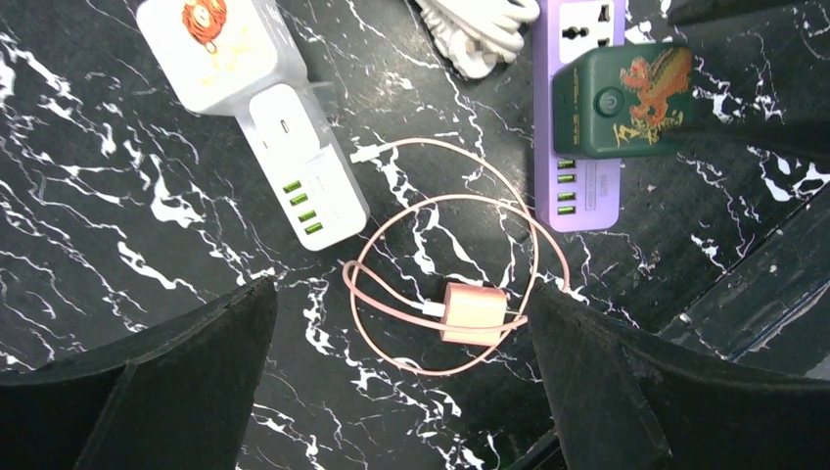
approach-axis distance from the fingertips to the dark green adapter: 11 cm
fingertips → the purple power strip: 19 cm
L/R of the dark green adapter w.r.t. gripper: Right
